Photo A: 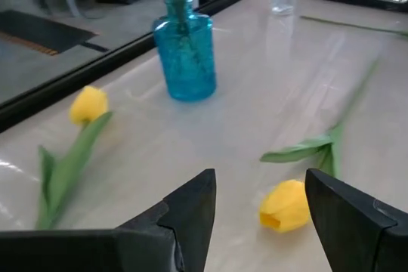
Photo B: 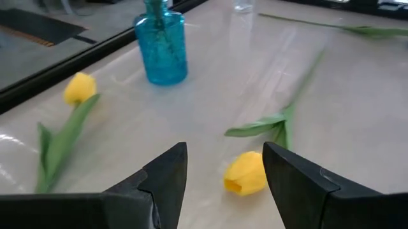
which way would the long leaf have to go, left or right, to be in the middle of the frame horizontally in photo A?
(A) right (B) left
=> A
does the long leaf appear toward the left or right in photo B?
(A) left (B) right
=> A
